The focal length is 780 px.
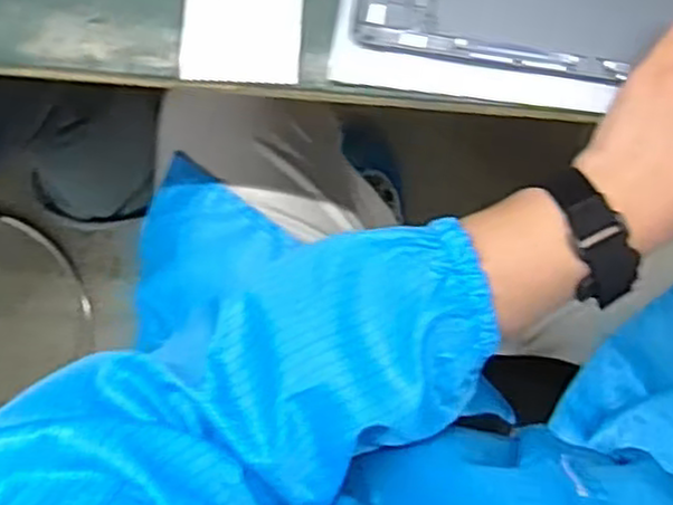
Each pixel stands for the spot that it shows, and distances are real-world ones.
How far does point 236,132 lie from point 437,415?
1.191ft

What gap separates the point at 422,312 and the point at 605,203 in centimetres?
10.0

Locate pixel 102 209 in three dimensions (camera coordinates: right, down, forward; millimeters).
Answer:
(-289, -62, 1093)

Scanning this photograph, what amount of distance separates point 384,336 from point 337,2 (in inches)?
7.13

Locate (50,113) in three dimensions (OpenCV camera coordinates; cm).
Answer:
(-24.8, -12.9, 75.9)

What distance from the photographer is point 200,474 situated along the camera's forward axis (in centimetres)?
33.8

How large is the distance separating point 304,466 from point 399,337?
6.3cm

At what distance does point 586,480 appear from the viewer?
33.0cm

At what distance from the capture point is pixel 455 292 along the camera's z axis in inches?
13.84

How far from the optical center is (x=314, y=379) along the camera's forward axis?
0.34 m

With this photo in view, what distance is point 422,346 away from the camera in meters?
0.35

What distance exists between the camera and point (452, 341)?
1.172 ft

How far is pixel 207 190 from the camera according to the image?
616 mm

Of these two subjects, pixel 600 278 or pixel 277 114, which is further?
pixel 277 114

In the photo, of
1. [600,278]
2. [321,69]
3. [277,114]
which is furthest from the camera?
[277,114]

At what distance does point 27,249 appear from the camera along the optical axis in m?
1.22

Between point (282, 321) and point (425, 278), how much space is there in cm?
6.3

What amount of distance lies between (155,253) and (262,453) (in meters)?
0.33

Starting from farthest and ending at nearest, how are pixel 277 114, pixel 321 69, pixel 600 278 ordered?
1. pixel 277 114
2. pixel 321 69
3. pixel 600 278

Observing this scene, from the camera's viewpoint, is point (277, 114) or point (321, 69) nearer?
point (321, 69)

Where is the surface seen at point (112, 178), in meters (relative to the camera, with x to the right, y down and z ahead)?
(-0.276, -0.101, 1.078)

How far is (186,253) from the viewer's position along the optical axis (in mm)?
616

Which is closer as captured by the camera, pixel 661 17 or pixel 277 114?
pixel 661 17
